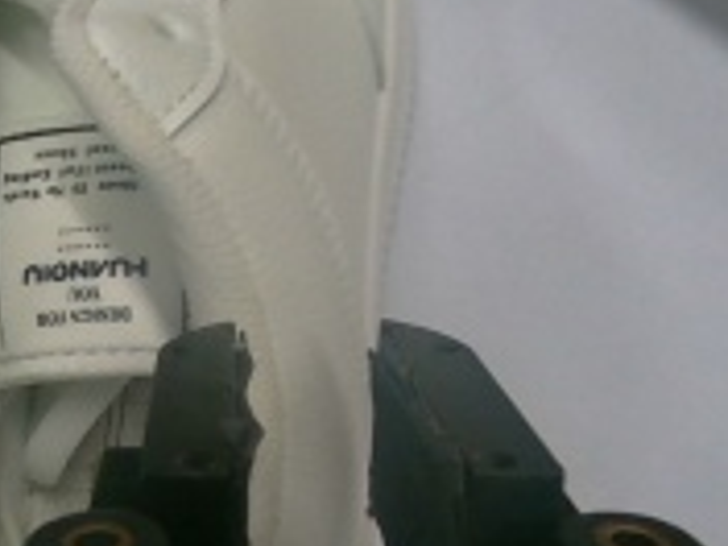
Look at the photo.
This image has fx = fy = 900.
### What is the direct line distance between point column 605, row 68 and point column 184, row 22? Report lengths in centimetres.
11.6 cm

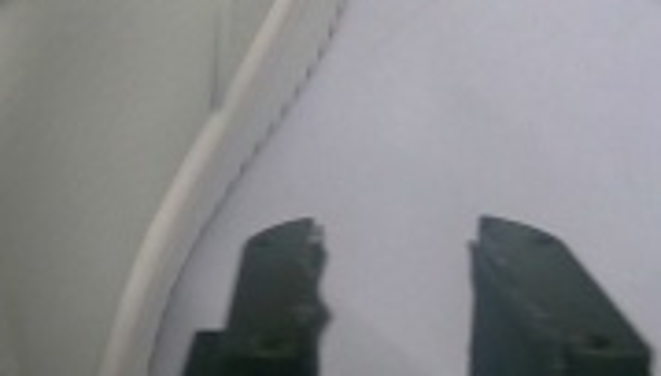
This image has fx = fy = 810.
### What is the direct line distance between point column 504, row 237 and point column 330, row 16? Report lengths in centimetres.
9.4 cm

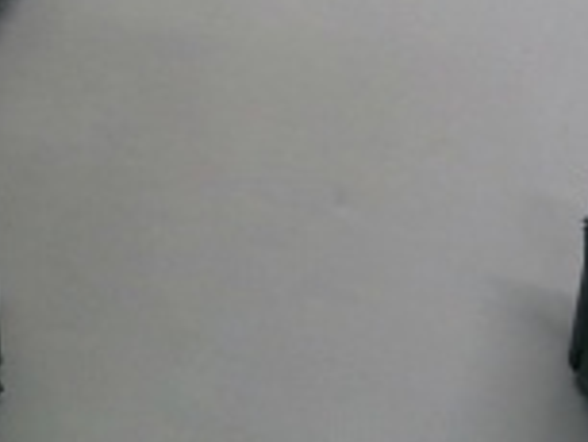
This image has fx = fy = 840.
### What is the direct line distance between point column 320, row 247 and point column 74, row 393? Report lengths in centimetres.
3.8 cm

